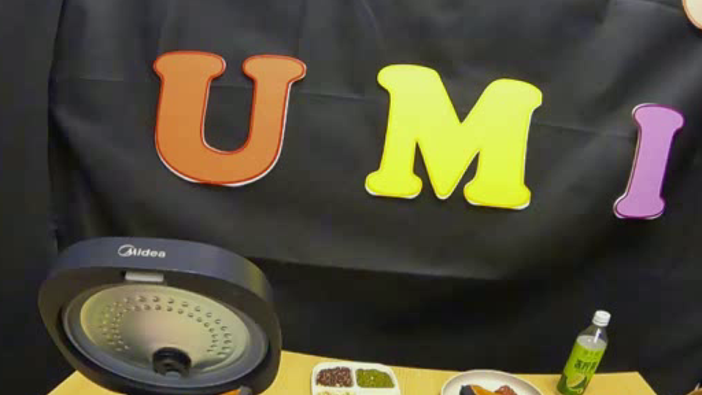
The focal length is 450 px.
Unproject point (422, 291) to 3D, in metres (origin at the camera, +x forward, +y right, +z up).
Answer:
(0.882, 0.149, -0.222)

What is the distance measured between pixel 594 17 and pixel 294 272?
0.883m

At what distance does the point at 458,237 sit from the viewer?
0.880 meters

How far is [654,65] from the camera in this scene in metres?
0.738

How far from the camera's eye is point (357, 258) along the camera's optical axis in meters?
0.884

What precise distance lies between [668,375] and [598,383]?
268mm

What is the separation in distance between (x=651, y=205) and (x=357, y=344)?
0.732 meters

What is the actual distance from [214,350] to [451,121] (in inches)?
25.60

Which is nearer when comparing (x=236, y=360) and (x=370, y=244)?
(x=236, y=360)

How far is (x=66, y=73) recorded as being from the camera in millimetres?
779

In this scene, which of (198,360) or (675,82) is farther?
(675,82)

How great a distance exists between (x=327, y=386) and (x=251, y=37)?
76.1cm

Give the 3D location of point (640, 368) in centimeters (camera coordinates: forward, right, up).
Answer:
(78.7, 67.6, -45.3)

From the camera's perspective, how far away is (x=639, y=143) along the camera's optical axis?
766mm

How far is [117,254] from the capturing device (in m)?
0.295

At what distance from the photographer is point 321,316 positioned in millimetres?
894

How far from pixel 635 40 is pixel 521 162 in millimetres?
407

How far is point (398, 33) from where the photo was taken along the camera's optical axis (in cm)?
81.4

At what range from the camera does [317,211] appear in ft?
2.866

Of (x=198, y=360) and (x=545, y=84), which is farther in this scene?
(x=545, y=84)

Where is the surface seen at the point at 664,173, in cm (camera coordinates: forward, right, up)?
(76.2, 66.8, 6.3)
